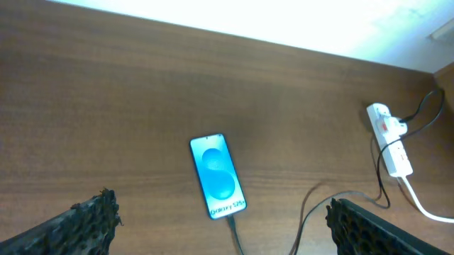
1. Find the left/right offset of the phone at (218, 177) relative to the tips of the gripper.
Left by 0.7 inches.
